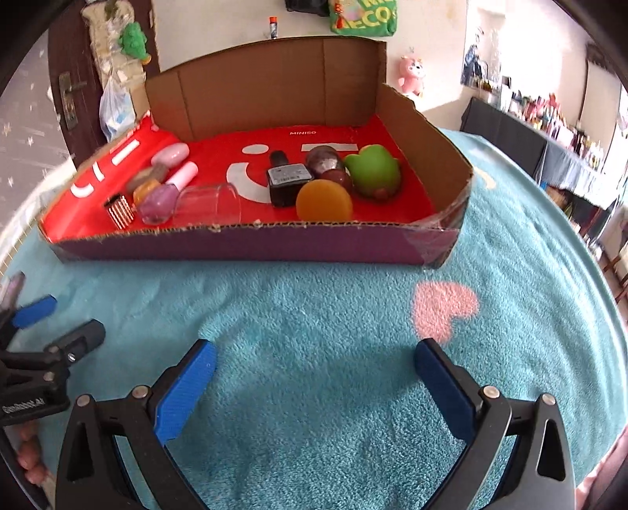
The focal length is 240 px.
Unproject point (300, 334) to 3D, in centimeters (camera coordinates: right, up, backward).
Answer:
(-0.7, -3.1, -11.7)

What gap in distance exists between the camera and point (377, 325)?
120mm

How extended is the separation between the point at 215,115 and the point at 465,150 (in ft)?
1.264

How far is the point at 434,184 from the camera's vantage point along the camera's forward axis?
0.426ft

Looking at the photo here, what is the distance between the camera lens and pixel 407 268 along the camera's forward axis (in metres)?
0.143

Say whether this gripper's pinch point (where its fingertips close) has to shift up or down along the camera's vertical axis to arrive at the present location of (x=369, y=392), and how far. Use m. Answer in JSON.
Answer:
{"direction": "down", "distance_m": 0.018}

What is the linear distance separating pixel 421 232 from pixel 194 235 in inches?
4.48

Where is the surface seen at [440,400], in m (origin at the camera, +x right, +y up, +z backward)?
(0.050, -0.051, -0.076)

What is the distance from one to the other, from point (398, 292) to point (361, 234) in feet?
0.146

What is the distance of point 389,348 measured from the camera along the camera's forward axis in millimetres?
111

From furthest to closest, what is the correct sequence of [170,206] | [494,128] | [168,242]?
[494,128], [170,206], [168,242]

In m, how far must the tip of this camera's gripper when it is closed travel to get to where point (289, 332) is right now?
0.019

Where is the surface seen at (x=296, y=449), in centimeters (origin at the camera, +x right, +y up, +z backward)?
(-0.8, -7.5, -8.2)

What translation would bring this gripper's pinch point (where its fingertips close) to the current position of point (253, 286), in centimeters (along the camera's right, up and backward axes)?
(-3.7, 2.8, -0.7)

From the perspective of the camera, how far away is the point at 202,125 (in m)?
0.291

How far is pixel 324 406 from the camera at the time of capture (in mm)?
95

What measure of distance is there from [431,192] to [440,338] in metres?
0.090

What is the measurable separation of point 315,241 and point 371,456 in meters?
0.106

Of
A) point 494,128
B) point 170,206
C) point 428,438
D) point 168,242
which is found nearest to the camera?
point 428,438

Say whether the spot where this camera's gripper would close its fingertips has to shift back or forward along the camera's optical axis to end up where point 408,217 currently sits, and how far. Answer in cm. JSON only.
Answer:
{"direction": "forward", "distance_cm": 2.5}

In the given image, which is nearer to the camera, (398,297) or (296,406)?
(296,406)

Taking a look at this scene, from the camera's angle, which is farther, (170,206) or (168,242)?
(170,206)

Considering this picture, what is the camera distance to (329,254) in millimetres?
135

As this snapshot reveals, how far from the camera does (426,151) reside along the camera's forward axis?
133mm

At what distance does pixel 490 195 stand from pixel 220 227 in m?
0.261

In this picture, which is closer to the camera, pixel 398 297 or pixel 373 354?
pixel 373 354

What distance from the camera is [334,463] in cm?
7.8
